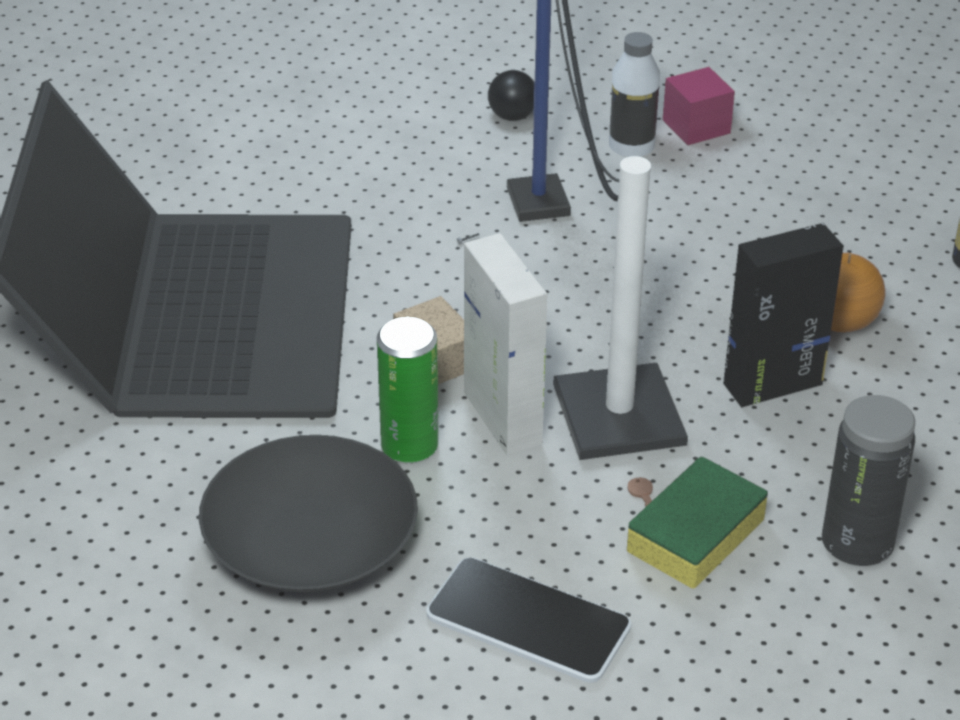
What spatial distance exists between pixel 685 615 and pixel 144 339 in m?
0.602

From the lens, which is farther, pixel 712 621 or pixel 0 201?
pixel 0 201

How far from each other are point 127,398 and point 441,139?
0.529 m

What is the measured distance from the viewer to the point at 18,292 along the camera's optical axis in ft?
5.820

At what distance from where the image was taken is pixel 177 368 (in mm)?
1897

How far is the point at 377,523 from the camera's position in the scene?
1746 mm

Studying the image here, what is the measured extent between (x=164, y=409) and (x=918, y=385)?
0.710 metres

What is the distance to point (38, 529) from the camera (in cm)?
175.1

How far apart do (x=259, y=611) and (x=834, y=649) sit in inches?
18.83

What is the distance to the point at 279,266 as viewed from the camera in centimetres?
201.7

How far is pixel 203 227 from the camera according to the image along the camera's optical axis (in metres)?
2.064

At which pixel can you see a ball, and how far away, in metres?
[511,95], 2.198 metres

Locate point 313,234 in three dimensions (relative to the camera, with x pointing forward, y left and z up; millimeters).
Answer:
(2057, 171, 129)

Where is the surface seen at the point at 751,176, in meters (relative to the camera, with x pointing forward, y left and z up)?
(2.159, -0.293, 0.198)

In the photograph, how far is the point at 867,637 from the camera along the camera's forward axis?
1.659m

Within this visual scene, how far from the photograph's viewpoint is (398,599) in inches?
66.52

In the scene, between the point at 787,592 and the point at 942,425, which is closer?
the point at 787,592

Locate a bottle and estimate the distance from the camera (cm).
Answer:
(634,98), 213.7 cm

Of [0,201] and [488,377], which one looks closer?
[488,377]
